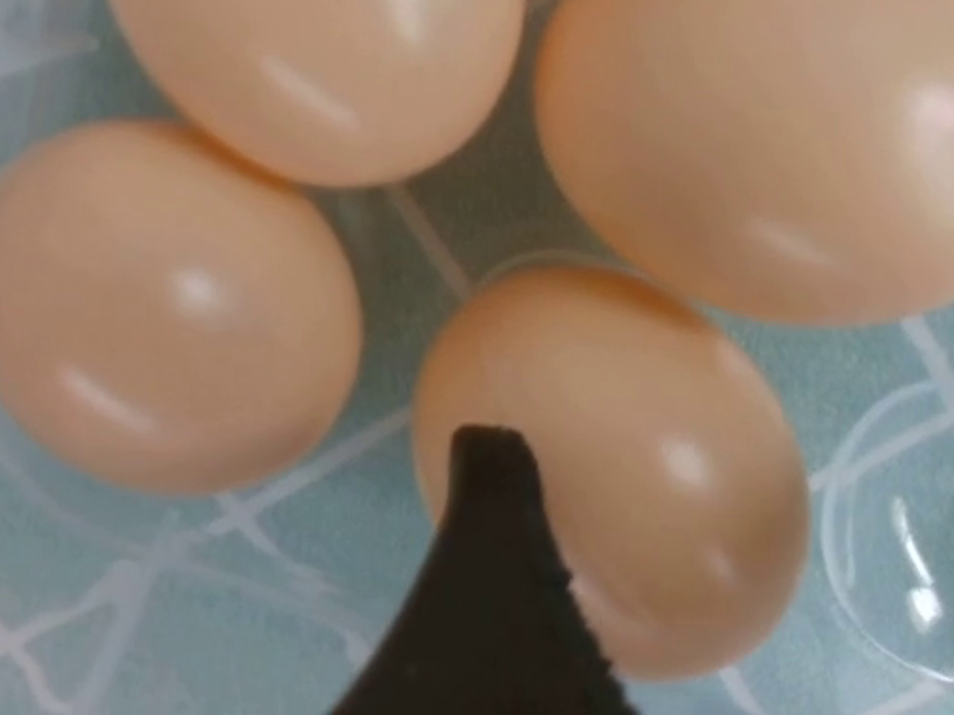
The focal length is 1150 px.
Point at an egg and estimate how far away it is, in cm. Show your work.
Pixel: (616, 471)
Opposite edges: (451, 322), (788, 600)
Apparent size = sqrt((788 - 451)**2 + (600 - 322)**2) = 437 px
True size ~ 4.9 cm
Depth = focal length * true size / apparent size = 1150 * 4.9 / 437 = 12.9 cm
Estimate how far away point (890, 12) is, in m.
0.104
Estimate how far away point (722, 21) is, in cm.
10.9
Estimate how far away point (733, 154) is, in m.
0.109
